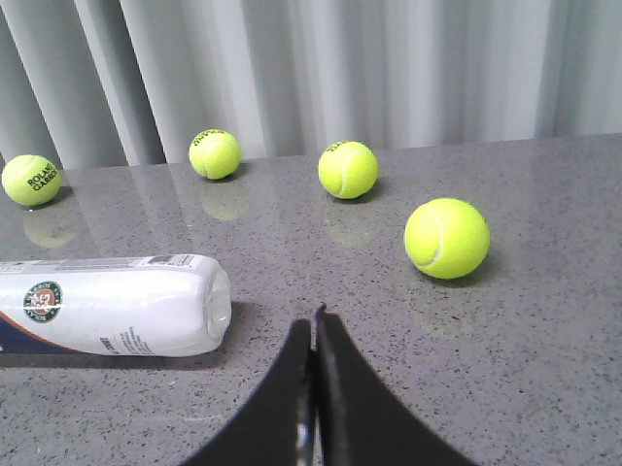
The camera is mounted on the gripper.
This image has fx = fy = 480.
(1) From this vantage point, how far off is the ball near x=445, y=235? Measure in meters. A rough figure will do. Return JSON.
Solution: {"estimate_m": 0.37}
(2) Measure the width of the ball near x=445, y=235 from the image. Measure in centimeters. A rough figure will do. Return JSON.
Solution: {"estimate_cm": 7}
